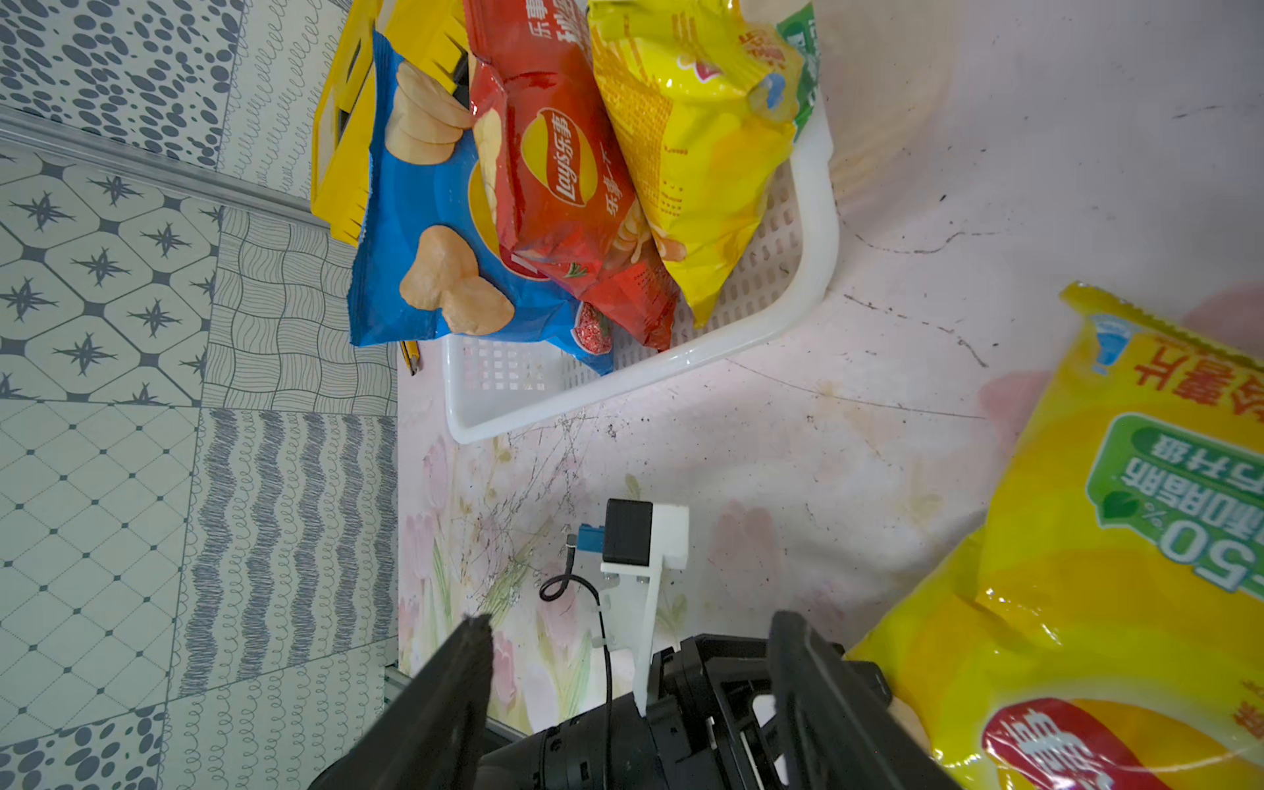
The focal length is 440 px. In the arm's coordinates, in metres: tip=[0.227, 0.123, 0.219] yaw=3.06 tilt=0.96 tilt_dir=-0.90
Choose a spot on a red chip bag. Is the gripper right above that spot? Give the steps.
Red chip bag: pixel (573, 226)
Spot straight below the gripper: (892, 539)
Offset right in the image: about -0.072 m
Offset up in the image: about 0.132 m
Image right, in the arm's axes = (cos(yaw), sin(yaw)) = (cos(3.06), sin(3.06)) = (-0.997, 0.082)
Image up, in the arm's axes = (-sin(yaw), cos(yaw)) = (-0.082, -0.997)
Move = offset right * image right + offset up * image up = -0.072 * (-0.997, 0.082) + 0.132 * (-0.082, -0.997) = (0.061, -0.138) m
Target = tip + move = (0.227, 0.123) + (0.061, -0.138) = (0.288, -0.015) m
Length of the move = sqrt(0.061^2 + (-0.138)^2) = 0.151 m
Lined up (within 0.02 m)? 0.151 >= 0.02, so no
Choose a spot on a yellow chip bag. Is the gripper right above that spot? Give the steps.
Yellow chip bag: pixel (700, 75)
Spot straight below the gripper: (892, 539)
Offset right in the image: about 0.002 m
Offset up in the image: about 0.149 m
Image right, in the arm's axes = (cos(yaw), sin(yaw)) = (cos(3.06), sin(3.06)) = (-0.997, 0.082)
Image up, in the arm's axes = (-sin(yaw), cos(yaw)) = (-0.082, -0.997)
Move = offset right * image right + offset up * image up = 0.002 * (-0.997, 0.082) + 0.149 * (-0.082, -0.997) = (-0.014, -0.148) m
Target = tip + move = (0.227, 0.123) + (-0.014, -0.148) = (0.213, -0.025) m
Length of the move = sqrt((-0.014)^2 + (-0.148)^2) = 0.149 m
Lined up (within 0.02 m)? 0.149 >= 0.02, so no
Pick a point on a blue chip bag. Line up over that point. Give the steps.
Blue chip bag: pixel (419, 195)
Spot straight below the gripper: (892, 539)
Offset right in the image: about -0.173 m
Offset up in the image: about 0.174 m
Image right, in the arm's axes = (cos(yaw), sin(yaw)) = (cos(3.06), sin(3.06)) = (-0.997, 0.082)
Image up, in the arm's axes = (-sin(yaw), cos(yaw)) = (-0.082, -0.997)
Move = offset right * image right + offset up * image up = -0.173 * (-0.997, 0.082) + 0.174 * (-0.082, -0.997) = (0.158, -0.188) m
Target = tip + move = (0.227, 0.123) + (0.158, -0.188) = (0.385, -0.065) m
Length of the move = sqrt(0.158^2 + (-0.188)^2) = 0.246 m
Lined up before the move (within 0.02 m)? 0.246 >= 0.02, so no
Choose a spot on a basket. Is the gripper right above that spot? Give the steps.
Basket: pixel (511, 385)
Spot straight below the gripper: (892, 539)
Offset right in the image: about -0.305 m
Offset up in the image: about 0.110 m
Image right, in the arm's axes = (cos(yaw), sin(yaw)) = (cos(3.06), sin(3.06)) = (-0.997, 0.082)
Image up, in the arm's axes = (-sin(yaw), cos(yaw)) = (-0.082, -0.997)
Move = offset right * image right + offset up * image up = -0.305 * (-0.997, 0.082) + 0.110 * (-0.082, -0.997) = (0.295, -0.135) m
Target = tip + move = (0.227, 0.123) + (0.295, -0.135) = (0.522, -0.012) m
Length of the move = sqrt(0.295^2 + (-0.135)^2) = 0.324 m
Lined up (within 0.02 m)? 0.324 >= 0.02, so no
